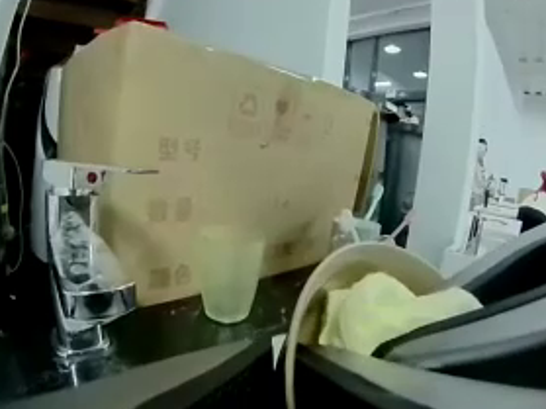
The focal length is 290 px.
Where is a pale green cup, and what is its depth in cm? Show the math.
Location: (231, 271)
Edges: (194, 273), (258, 278)
Size in pixels = sqrt((258 - 194)**2 + (278 - 273)**2) = 64 px
Physical size ~ 7.3 cm
Depth = focal length * physical size / size in pixels = 290 * 7.3 / 64 = 33.1 cm
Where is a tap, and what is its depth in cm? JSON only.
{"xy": [77, 259], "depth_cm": 16.7}
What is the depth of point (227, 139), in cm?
37.6
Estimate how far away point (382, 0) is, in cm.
418.5
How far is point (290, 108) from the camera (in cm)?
43.9
